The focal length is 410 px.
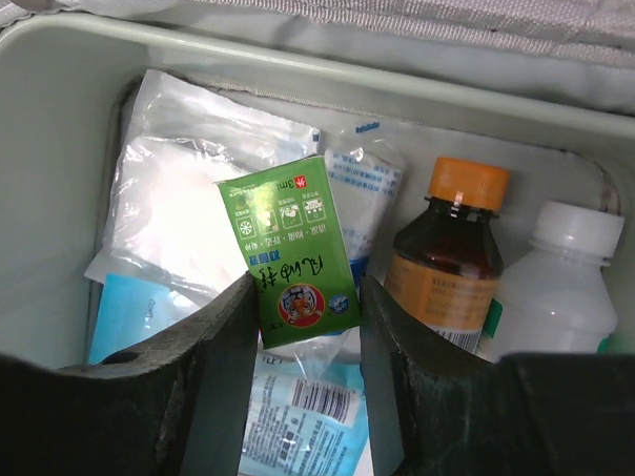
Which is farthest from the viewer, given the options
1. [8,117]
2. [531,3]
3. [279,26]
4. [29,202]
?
[29,202]

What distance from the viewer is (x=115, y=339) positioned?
210 mm

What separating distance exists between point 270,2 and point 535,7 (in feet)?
0.20

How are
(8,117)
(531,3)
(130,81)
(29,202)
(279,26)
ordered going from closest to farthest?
(531,3) → (279,26) → (8,117) → (29,202) → (130,81)

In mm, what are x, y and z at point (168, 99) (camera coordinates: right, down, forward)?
(-67, -62, 184)

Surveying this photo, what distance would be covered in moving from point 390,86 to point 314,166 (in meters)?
0.03

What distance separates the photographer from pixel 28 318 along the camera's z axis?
18.3 cm

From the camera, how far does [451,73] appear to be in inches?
4.33

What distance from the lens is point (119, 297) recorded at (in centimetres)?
20.3

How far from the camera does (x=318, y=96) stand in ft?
0.54

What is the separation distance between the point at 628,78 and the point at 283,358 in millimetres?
169

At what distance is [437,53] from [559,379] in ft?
0.31

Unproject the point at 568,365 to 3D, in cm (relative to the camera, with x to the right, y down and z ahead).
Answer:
(2.0, 1.0, 3.3)

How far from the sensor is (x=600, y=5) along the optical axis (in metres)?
0.09

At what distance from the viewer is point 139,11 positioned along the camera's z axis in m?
0.12

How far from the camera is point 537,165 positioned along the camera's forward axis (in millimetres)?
184

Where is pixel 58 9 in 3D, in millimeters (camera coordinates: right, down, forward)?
(-78, -69, 124)

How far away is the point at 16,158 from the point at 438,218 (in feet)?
0.53

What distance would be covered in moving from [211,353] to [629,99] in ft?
0.38

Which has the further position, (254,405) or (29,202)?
(254,405)

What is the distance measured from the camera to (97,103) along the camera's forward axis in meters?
0.18

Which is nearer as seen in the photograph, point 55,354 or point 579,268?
point 579,268

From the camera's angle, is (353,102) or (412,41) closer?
(412,41)
